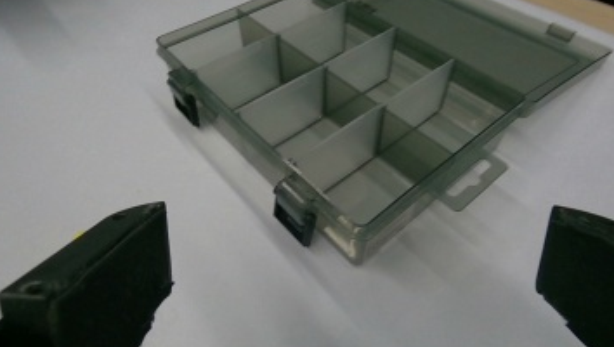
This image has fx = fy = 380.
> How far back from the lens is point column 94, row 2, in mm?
About 389 millimeters from the camera.
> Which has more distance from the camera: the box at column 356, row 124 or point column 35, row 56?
Point column 35, row 56 is further away.
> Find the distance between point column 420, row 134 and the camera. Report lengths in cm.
19.1 centimeters.
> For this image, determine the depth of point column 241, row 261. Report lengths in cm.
About 19.4 centimeters from the camera.
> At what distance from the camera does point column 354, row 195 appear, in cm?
That's 21.6 centimeters.
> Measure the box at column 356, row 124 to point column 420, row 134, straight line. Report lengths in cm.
Around 3.3 centimeters, point to point.
